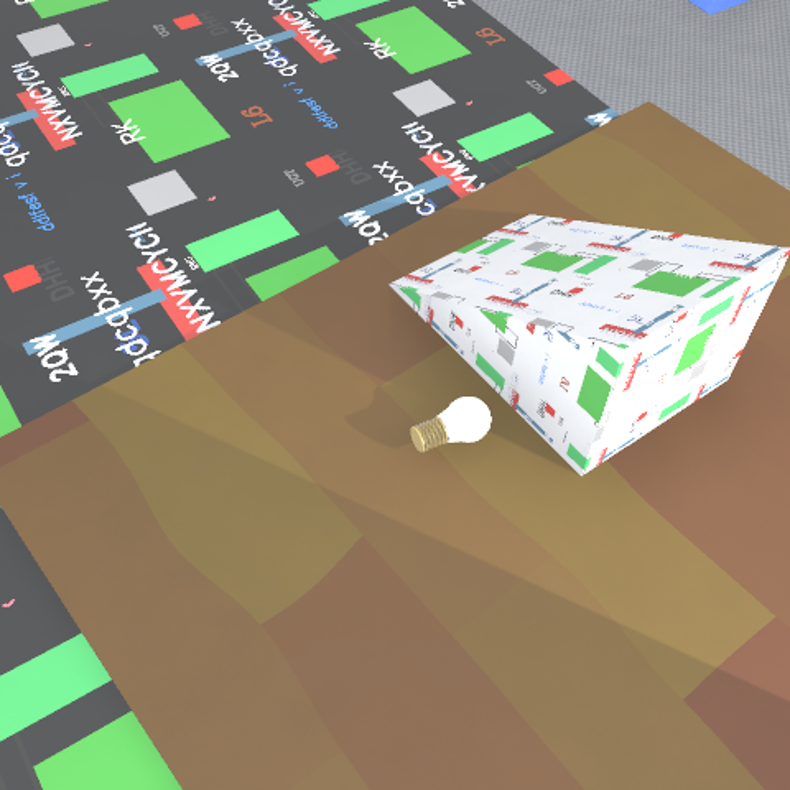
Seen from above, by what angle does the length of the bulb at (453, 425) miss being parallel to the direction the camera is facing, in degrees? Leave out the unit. 60
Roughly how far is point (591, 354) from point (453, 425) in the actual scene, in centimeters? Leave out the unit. 7
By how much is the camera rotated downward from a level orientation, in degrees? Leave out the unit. 51
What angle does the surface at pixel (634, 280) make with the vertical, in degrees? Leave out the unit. 59
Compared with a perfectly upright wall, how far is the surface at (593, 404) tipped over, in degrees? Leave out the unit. 0
